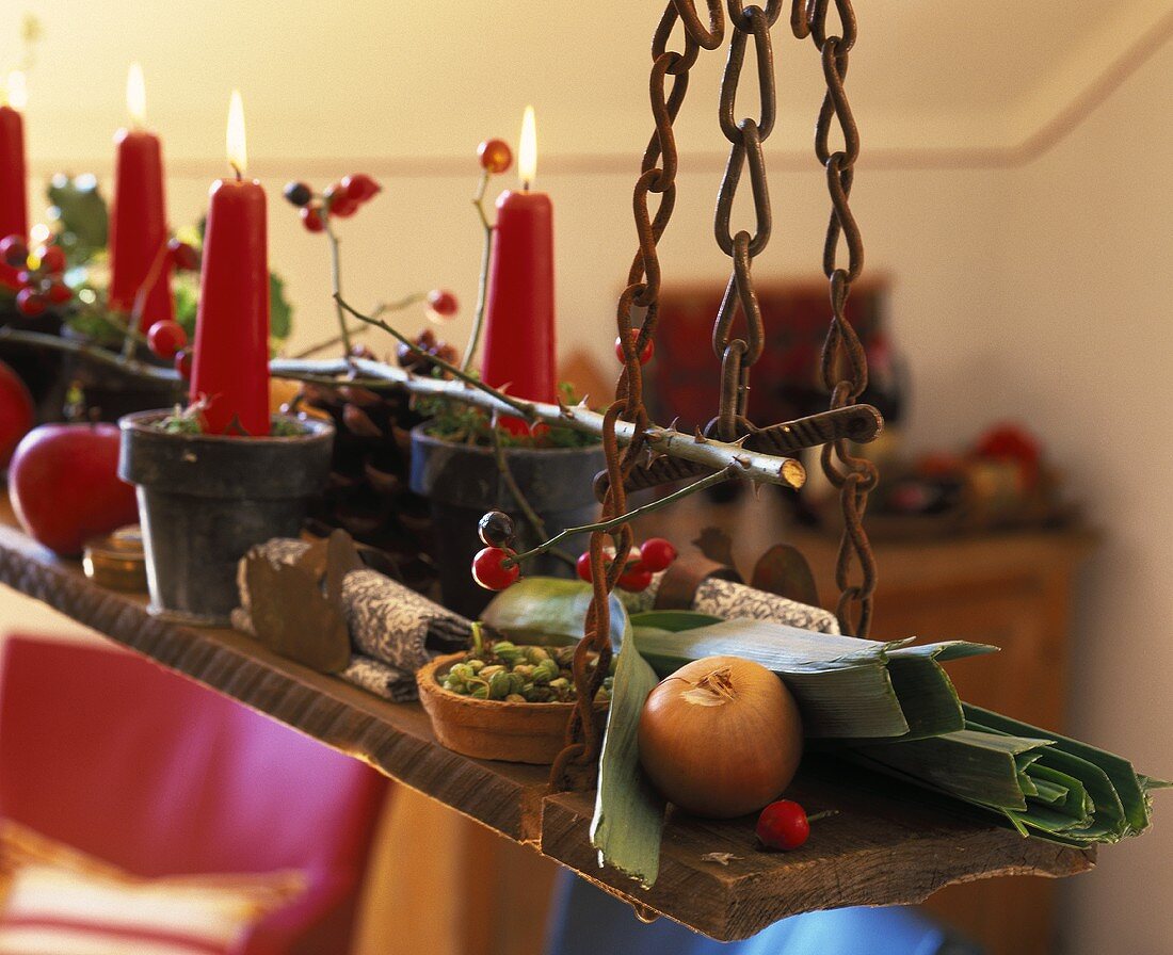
What's the depth to the red apple at (69, 485)? Answer in inches. Format: JSON
Answer:
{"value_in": 49.9}
What's the minimum gripper opening that fits around the red apple at (69, 485)? Answer in inches. Format: JSON
Answer:
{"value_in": 3.0}
Estimate the red candle at (234, 300)'s real width, not how big it looks in the image. Answer in inches. Format: JSON
Answer:
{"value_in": 1.4}
